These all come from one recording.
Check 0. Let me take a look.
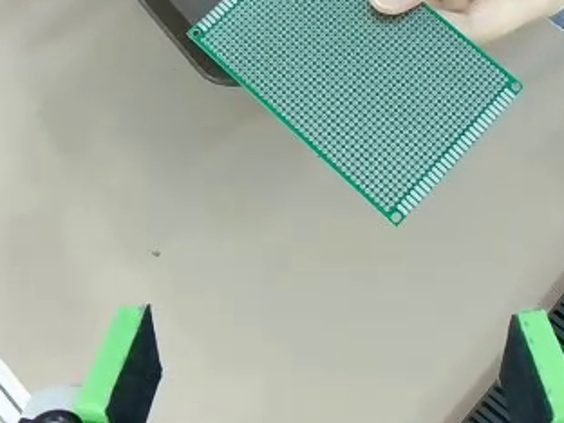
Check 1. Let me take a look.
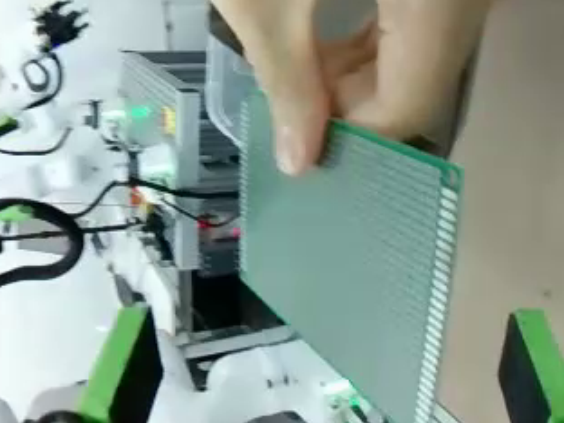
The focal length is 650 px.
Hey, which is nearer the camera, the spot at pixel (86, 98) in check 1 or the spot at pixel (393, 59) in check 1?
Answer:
spot at pixel (393, 59) in check 1
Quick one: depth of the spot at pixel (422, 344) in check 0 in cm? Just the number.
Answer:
52.9
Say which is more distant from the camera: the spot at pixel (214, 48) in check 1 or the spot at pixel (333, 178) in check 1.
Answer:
spot at pixel (214, 48) in check 1
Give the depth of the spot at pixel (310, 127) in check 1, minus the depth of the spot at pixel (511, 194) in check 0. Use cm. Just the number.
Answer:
-32.9
